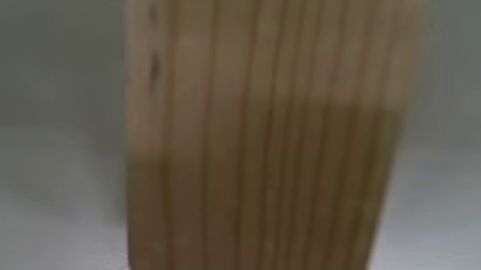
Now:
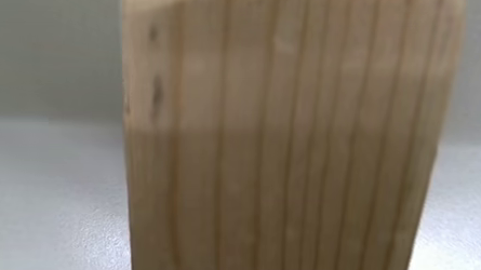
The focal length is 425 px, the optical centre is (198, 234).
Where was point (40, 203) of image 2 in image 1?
[46, 237]
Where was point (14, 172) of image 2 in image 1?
[23, 208]
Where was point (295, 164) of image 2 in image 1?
moved
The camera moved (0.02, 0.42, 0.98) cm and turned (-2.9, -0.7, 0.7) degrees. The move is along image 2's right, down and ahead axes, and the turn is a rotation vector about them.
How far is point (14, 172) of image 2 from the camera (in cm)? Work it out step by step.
In image 1: (23, 208)
Lens distortion: small
With the camera's turn undone = (23, 208) rotated by (2.9, 0.7, -0.7) degrees = (28, 189)
Disparity in y = 189 − 172 = 17 px
Pixels from centre = 189 − 234 = -45 px
Depth = (focal length × move down − pixels from centre × move ahead) / disparity = (425 × 0.42 − (-45) × 0.98) / 17 = (178.5 − (-44.1)) / 17 = 222.6 / 17 = 13.1 cm
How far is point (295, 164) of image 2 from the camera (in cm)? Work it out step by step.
In image 1: it moved, so can't triangulate
Estimated depth ≈ 5.6 cm
